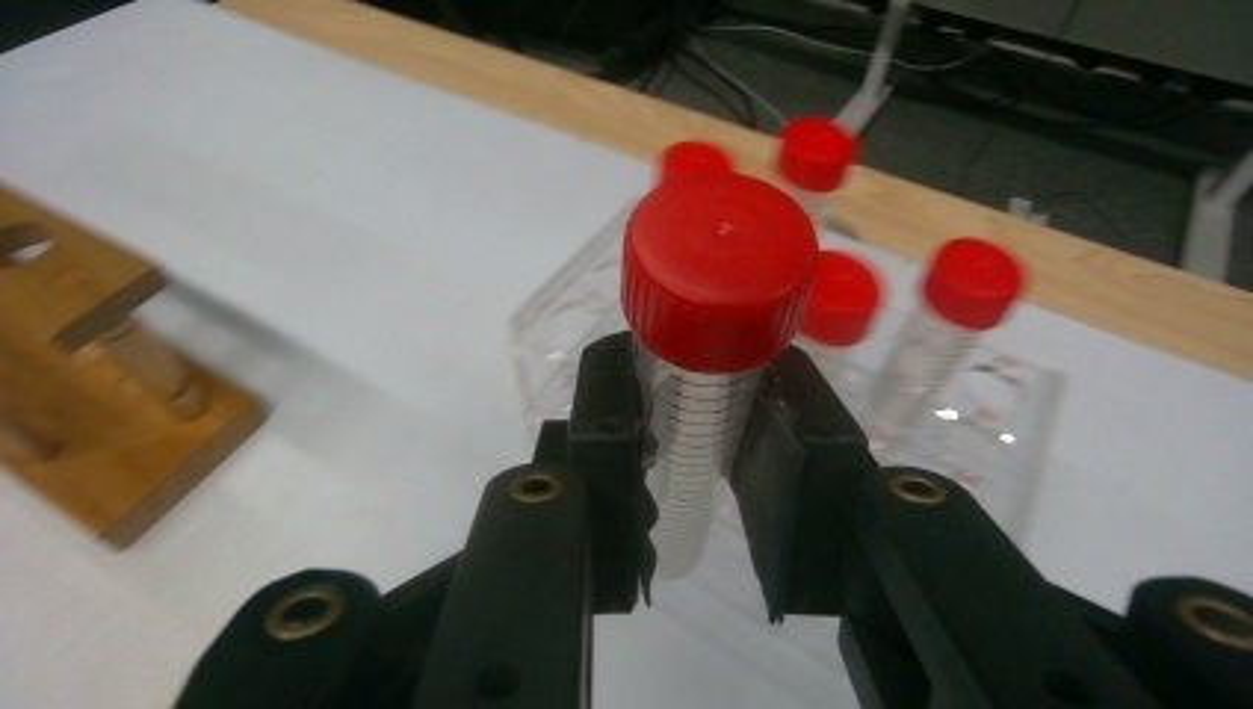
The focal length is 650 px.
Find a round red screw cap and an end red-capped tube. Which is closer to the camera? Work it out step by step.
Round red screw cap: at (719, 243), depth ≈ 6.6 cm
End red-capped tube: at (846, 296), depth ≈ 13.6 cm
Depths: 6.6 < 13.6
Closer: round red screw cap
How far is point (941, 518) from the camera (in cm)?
6.6
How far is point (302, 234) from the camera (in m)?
0.336
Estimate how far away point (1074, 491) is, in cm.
25.3
